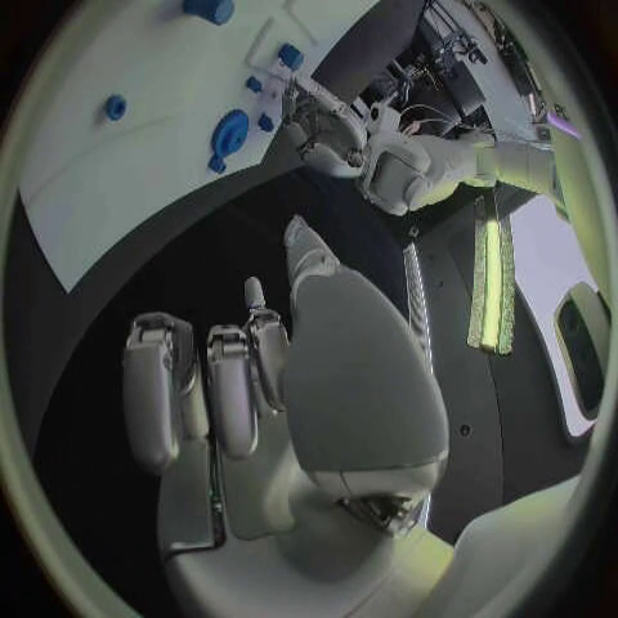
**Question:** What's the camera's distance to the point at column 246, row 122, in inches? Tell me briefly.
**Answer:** The depth of the point at column 246, row 122 is 7.1 inches.

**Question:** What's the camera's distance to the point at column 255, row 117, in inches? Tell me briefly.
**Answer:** The depth of the point at column 255, row 117 is 8.0 inches.

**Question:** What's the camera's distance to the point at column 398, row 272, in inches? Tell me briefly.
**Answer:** The depth of the point at column 398, row 272 is 75.0 inches.

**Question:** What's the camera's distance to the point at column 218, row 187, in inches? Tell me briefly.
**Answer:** The depth of the point at column 218, row 187 is 11.2 inches.

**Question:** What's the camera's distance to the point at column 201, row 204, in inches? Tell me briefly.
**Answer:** The depth of the point at column 201, row 204 is 10.7 inches.

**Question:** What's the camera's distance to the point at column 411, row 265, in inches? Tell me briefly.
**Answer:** The depth of the point at column 411, row 265 is 76.9 inches.

